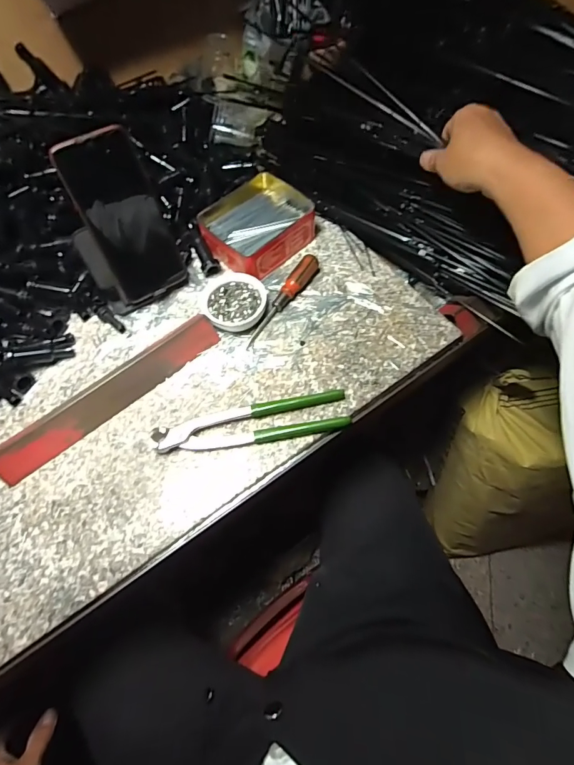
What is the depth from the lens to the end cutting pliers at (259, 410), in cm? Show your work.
Edge pixels: (155, 450), (345, 417)
Actual size across the view ~ 19.7 cm
Apparent size = sqrt((345 - 155)**2 + (450 - 417)**2) = 193 px
Focal length ~ 420 px
Distance = focal length * actual size / apparent size = 420 * 19.7 / 193 = 42.9 cm
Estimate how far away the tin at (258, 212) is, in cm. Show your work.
Edge pixels: (215, 258), (303, 194)
Actual size across the view ~ 13.9 cm
Apparent size = sqrt((303 - 215)**2 + (258 - 194)**2) = 109 px
Distance = focal length * actual size / apparent size = 420 * 13.9 / 109 = 53.6 cm
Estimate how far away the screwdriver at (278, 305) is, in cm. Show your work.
Edge pixels: (317, 258), (246, 348)
Actual size across the view ~ 13.3 cm
Apparent size = sqrt((317 - 246)**2 + (348 - 258)**2) = 115 px
Distance = focal length * actual size / apparent size = 420 * 13.3 / 115 = 48.6 cm
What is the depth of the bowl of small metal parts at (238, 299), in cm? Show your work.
Edge pixels: (200, 302), (267, 302)
Actual size across the view ~ 7.9 cm
Apparent size = 267 - 200 = 67 px
Distance = focal length * actual size / apparent size = 420 * 7.9 / 67 = 49.5 cm
